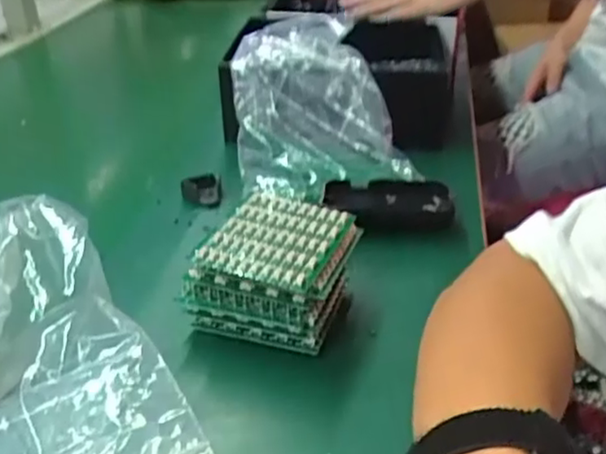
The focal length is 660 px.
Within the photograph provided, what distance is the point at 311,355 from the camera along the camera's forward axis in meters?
0.425

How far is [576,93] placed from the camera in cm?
116.6

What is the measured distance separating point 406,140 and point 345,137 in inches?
10.62

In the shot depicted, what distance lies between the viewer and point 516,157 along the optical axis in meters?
1.148

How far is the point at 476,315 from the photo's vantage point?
1.109 feet

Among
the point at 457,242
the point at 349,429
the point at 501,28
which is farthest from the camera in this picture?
the point at 501,28

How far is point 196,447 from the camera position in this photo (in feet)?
1.202

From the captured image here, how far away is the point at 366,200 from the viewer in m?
0.575

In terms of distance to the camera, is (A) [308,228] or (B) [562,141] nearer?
(A) [308,228]

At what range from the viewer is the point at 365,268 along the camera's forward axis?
1.645ft

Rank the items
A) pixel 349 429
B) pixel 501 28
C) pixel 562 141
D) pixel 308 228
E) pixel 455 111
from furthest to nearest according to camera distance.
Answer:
pixel 501 28
pixel 562 141
pixel 455 111
pixel 308 228
pixel 349 429

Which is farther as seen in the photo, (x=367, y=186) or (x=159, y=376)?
(x=367, y=186)

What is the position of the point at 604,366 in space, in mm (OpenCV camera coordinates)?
(157, 72, 336)

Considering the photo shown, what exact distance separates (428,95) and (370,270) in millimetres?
369

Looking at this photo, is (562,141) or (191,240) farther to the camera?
(562,141)

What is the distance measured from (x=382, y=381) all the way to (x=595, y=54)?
3.303ft

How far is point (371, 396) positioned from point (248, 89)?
14.38 inches

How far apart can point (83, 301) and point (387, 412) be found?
0.223 m

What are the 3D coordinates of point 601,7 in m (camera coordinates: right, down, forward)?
(0.560, -0.412, 1.204)

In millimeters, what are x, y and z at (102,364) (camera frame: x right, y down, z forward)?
(-120, 83, 398)

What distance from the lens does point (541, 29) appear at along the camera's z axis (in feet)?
6.844

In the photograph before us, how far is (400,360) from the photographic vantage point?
17.04 inches

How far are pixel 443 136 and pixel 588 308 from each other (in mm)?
640
